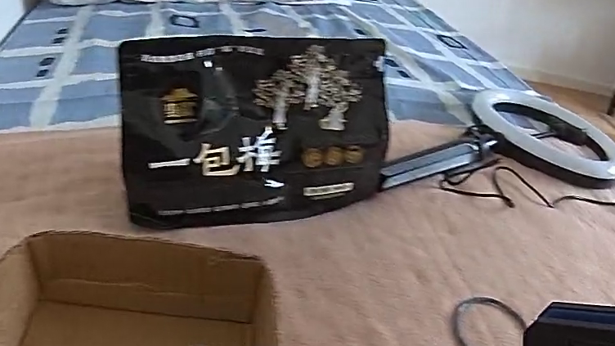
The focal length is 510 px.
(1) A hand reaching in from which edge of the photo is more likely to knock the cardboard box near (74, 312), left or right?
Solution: Left
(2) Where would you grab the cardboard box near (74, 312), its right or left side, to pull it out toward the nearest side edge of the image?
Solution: Left
